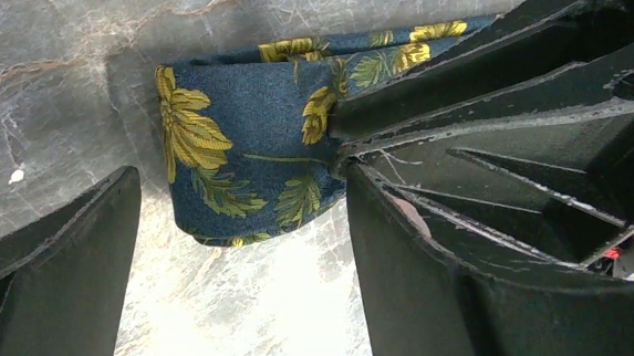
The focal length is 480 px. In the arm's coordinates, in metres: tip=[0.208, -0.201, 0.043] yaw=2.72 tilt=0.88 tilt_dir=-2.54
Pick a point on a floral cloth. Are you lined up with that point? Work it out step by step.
Floral cloth: pixel (248, 101)
Going straight down, the gripper lands at: (241, 175)
Offset right in the image ~ -0.001 m
Offset up in the image ~ 0.024 m
Image right, in the arm's axes = (cos(yaw), sin(yaw)) = (cos(2.72), sin(2.72)) = (-0.912, 0.409)
Image up, in the arm's axes = (-sin(yaw), cos(yaw)) = (-0.409, -0.912)
Move = offset right * image right + offset up * image up = -0.001 * (-0.912, 0.409) + 0.024 * (-0.409, -0.912) = (-0.009, -0.022) m
Target = tip + move = (0.208, -0.201) + (-0.009, -0.022) = (0.199, -0.223) m
Distance to move = sqrt((-0.009)**2 + (-0.022)**2) = 0.024 m
Lined up (within 0.02 m)? 0.024 >= 0.02, so no
